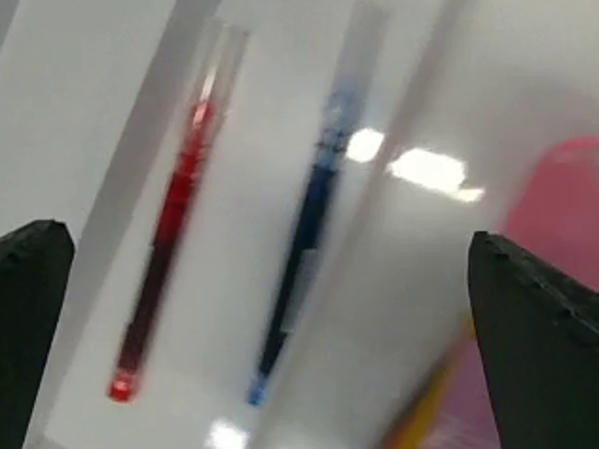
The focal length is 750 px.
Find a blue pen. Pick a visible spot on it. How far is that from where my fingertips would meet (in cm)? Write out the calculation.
Where the fingertips would meet: pixel (263, 245), depth ≈ 14.9 cm
Blue pen: pixel (366, 23), depth ≈ 24.6 cm
Forward = object depth - fingertip depth = 24.6 - 14.9 = 9.7 cm
Right of the fingertips ≈ 3.0 cm
Down from the fingertips ≈ -6.2 cm
Total distance = √(forward² + right² + down²) = √(9.7² + 3.0² + (-6.2)²) = 11.9 cm
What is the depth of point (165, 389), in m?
0.265
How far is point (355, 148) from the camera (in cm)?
24.7
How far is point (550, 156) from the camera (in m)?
0.214
